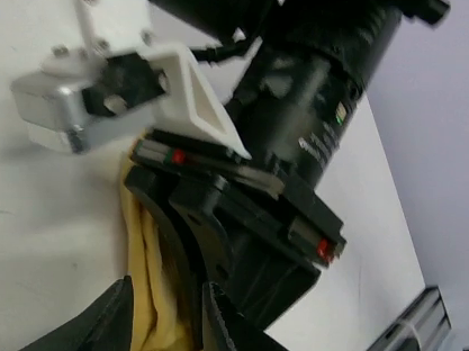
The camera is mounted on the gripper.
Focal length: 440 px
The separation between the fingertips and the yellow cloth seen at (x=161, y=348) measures 10 centimeters.
